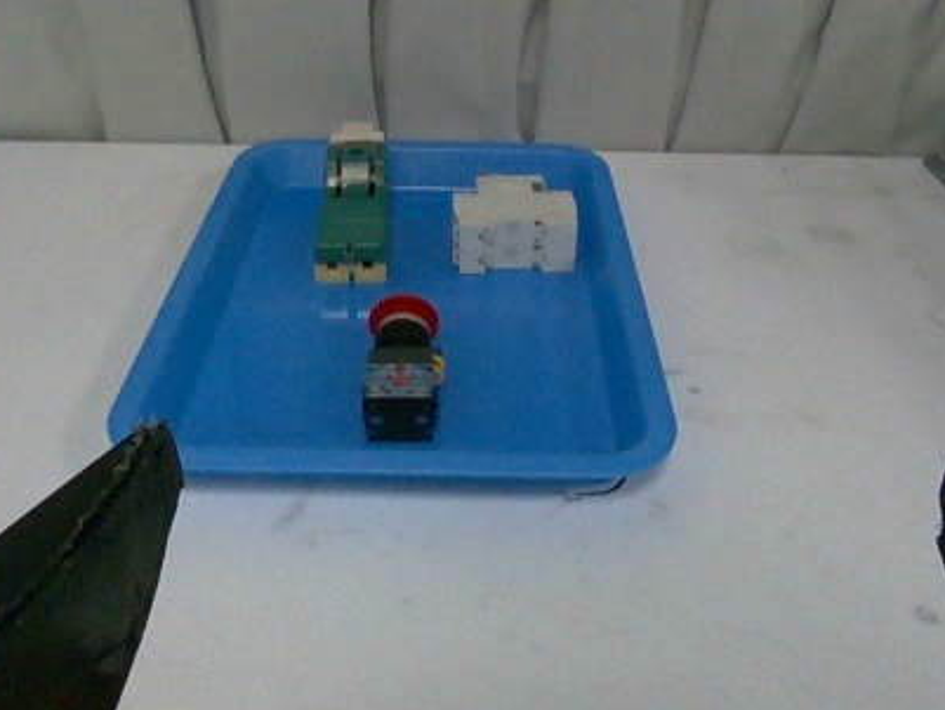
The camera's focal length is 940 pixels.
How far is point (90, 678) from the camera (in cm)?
8.3
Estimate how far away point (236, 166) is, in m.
0.65
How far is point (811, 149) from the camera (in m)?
0.73
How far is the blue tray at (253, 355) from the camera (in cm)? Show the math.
Physical size ≈ 26.0 cm
Edge pixels: (162, 304), (647, 319)
Apparent size = √((647 − 162)² + (319 − 304)²) = 485 px
Distance from the camera = focal length × physical size ÷ apparent size = 940 × 26.0 ÷ 485 = 50.4 cm
